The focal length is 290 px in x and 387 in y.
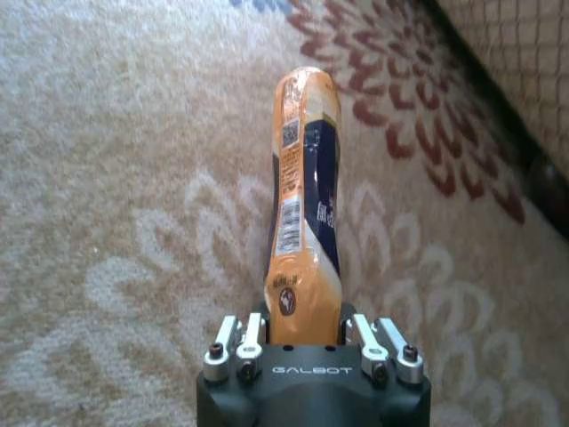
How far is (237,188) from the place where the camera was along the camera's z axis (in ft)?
0.892

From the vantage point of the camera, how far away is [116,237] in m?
0.217

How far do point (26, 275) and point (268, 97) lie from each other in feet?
0.837

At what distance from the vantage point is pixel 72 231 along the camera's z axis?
0.210 meters

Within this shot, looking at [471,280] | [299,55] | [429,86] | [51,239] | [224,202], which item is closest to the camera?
[51,239]

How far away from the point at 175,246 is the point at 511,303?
1.139 feet

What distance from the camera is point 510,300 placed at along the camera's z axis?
0.315 metres

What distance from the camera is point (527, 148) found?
19.79 inches

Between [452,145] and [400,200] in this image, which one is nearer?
[400,200]

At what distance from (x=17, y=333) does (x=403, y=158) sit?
38.7 cm

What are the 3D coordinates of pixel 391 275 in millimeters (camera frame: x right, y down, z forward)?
(101, 43, 280)

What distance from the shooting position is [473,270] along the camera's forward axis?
318mm

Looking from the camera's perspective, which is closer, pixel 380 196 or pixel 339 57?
pixel 380 196

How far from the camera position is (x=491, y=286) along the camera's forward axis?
31.5 cm

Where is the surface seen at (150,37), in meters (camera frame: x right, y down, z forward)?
(-0.158, -0.155, 0.333)

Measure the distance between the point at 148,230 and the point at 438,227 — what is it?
304mm

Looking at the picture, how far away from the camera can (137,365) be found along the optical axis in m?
0.185

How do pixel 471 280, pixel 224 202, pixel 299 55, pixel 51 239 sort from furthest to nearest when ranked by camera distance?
pixel 299 55, pixel 471 280, pixel 224 202, pixel 51 239

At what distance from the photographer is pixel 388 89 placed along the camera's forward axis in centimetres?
44.5

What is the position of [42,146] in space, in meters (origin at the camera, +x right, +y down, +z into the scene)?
(-0.199, -0.043, 0.233)

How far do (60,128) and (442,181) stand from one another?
0.419 m

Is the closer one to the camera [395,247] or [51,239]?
[51,239]

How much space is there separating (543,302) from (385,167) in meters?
0.213
